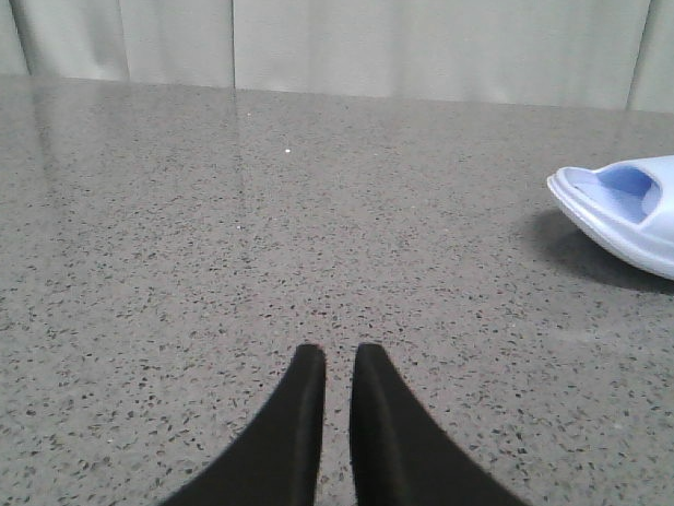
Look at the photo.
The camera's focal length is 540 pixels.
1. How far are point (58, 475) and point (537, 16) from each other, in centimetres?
57.0
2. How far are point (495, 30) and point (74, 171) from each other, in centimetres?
43.0
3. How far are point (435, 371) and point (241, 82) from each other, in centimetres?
46.3
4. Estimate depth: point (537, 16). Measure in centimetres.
54.9
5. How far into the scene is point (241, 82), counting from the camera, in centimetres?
59.2
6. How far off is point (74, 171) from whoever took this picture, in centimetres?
38.5
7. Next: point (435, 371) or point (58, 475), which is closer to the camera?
point (58, 475)
